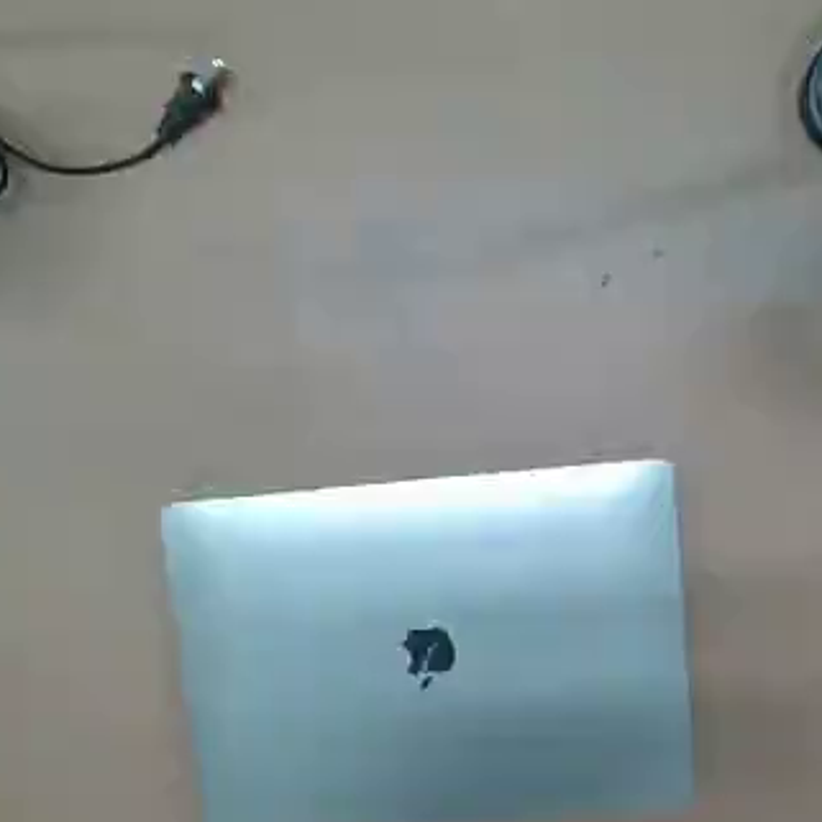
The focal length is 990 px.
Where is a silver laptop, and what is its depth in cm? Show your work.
Pixel: (423, 651)
Edge pixels: (183, 677), (685, 632)
Apparent span = √((685 - 183)² + (677 - 632)²) = 504 px
True span ≈ 30.5 cm
Depth = focal length · true span / apparent span = 990 · 30.5 / 504 = 59.9 cm
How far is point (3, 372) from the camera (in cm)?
58.9
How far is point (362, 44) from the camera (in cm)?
54.9
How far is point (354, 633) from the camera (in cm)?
59.3
